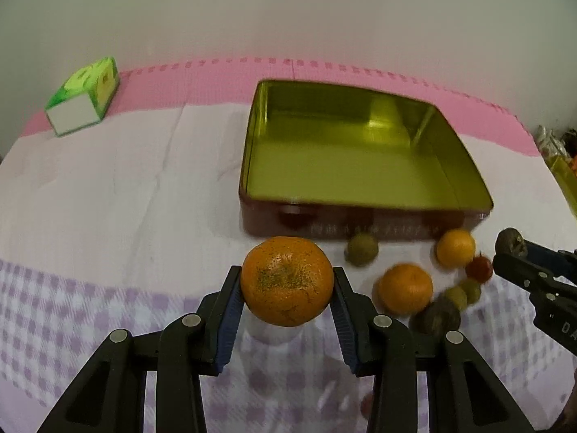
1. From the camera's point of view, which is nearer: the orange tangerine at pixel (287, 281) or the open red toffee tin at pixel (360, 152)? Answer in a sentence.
For the orange tangerine at pixel (287, 281) versus the open red toffee tin at pixel (360, 152), closer to the camera is the orange tangerine.
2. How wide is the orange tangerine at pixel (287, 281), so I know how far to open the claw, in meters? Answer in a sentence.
In reality, the orange tangerine at pixel (287, 281) is 0.040 meters wide.
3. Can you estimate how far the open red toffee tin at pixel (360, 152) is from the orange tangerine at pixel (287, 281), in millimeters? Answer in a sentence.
Measured in 3D, the distance from the orange tangerine at pixel (287, 281) to the open red toffee tin at pixel (360, 152) is 215 millimeters.
